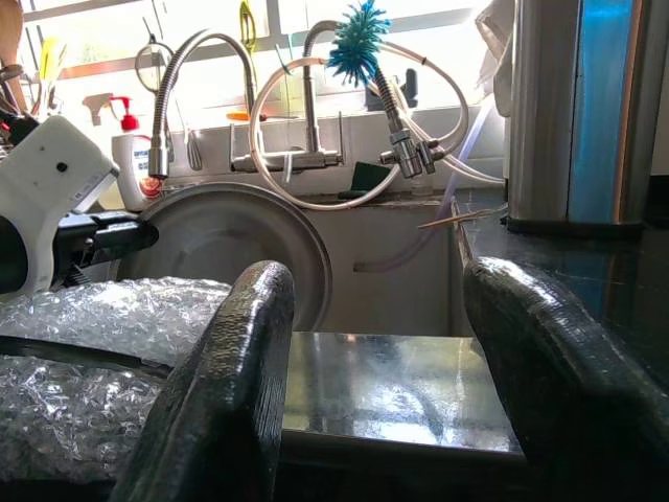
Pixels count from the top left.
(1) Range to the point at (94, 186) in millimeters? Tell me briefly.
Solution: Its depth is about 236 mm.
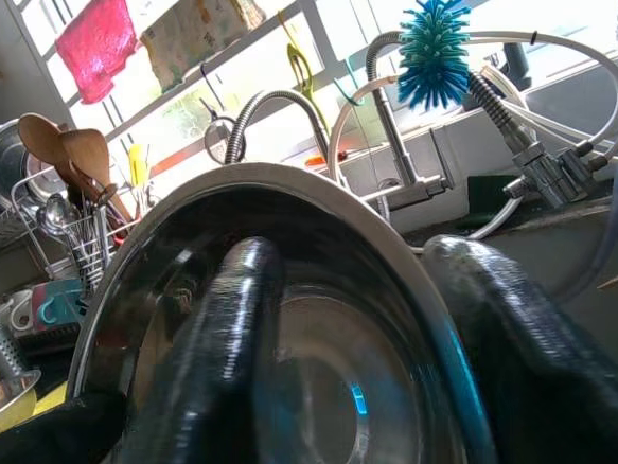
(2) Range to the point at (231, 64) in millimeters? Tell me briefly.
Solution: Its depth is about 679 mm.
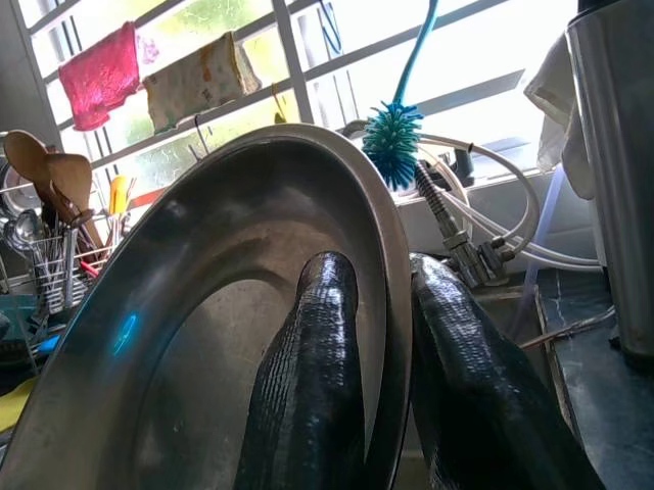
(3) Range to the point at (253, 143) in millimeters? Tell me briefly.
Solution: Its depth is about 173 mm.
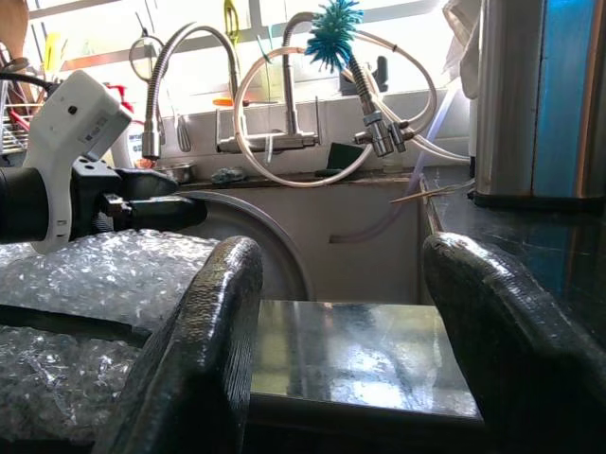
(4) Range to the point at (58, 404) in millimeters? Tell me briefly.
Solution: Its depth is about 164 mm.
